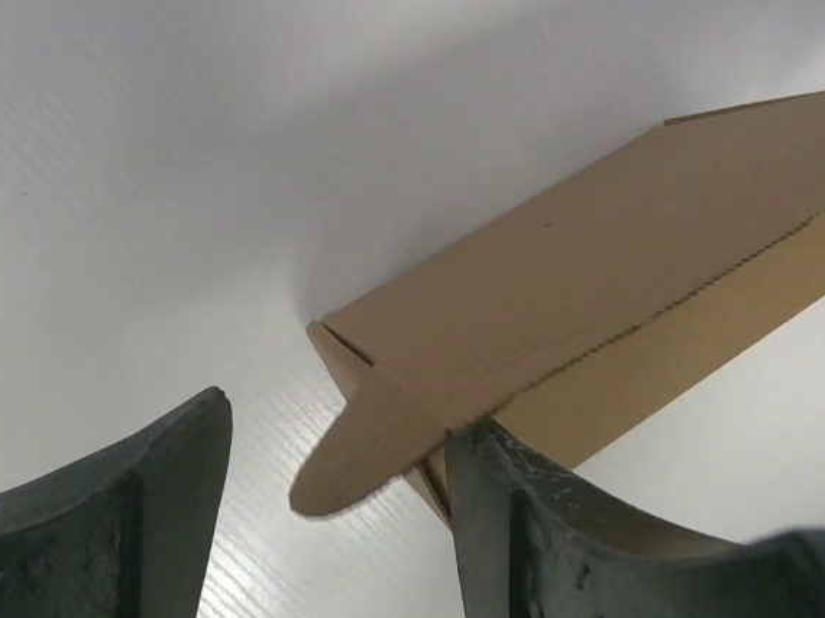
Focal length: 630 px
> Find: distance between gripper tips and the box seen at (578, 311). (Unit: inches)
2.3
